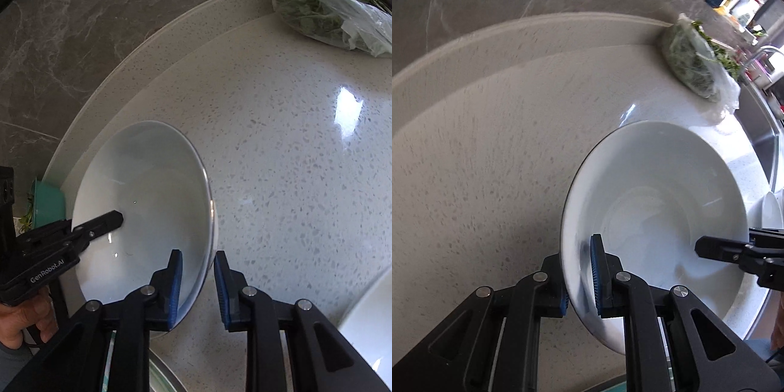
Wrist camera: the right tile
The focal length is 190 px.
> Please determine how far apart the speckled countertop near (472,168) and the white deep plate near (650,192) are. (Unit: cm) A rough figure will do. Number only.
15
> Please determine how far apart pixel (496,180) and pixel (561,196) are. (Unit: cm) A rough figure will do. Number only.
5
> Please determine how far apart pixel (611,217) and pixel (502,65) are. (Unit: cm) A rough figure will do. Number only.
20
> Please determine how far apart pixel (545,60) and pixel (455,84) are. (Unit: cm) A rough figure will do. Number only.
11
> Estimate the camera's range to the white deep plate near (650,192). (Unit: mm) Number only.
155
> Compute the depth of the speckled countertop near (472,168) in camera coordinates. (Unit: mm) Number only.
129
